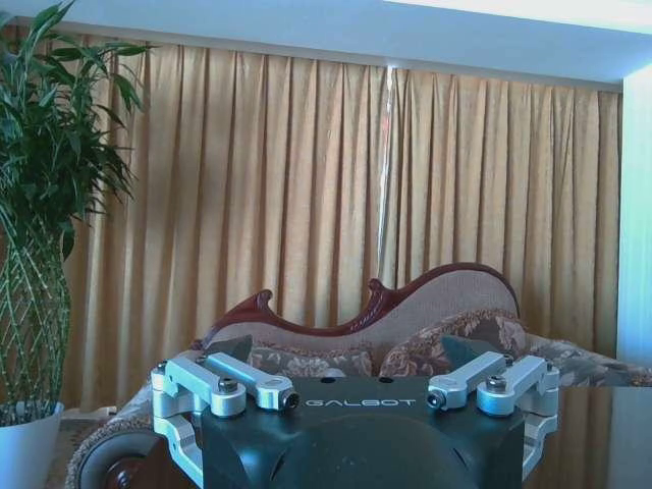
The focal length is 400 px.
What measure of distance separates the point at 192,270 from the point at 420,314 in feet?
4.670

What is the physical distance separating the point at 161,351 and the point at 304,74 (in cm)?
197.7

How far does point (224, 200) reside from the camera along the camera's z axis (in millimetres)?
2542

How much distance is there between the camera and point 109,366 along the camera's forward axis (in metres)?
2.433

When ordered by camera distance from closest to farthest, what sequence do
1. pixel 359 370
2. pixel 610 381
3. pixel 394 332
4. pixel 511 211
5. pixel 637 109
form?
pixel 610 381 → pixel 359 370 → pixel 394 332 → pixel 637 109 → pixel 511 211

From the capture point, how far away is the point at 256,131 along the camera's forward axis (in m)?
2.564

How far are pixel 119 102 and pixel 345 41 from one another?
55.93 inches

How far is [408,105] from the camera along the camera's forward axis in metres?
2.709

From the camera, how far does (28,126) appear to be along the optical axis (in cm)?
164.3

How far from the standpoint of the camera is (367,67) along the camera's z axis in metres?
2.646

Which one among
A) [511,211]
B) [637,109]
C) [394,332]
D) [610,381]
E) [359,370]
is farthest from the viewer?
[511,211]

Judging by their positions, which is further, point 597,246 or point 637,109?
point 597,246

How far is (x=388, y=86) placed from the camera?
104.96 inches

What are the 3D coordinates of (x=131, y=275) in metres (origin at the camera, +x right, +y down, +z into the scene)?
(-1.190, 0.158, 2.441)

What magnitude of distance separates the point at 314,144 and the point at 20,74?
152.4 cm

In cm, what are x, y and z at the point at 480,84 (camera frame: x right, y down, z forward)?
(106.9, -115.7, 278.9)

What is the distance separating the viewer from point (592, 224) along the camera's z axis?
283.9 centimetres

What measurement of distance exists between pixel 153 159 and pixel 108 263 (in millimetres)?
695

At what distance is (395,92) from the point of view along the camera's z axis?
268.2cm

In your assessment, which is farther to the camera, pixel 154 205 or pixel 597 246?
pixel 597 246

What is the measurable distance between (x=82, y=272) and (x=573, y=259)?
3.274 metres

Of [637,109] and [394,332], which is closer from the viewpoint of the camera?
[394,332]

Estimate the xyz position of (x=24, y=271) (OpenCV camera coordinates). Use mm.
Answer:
(-1295, 94, 1708)
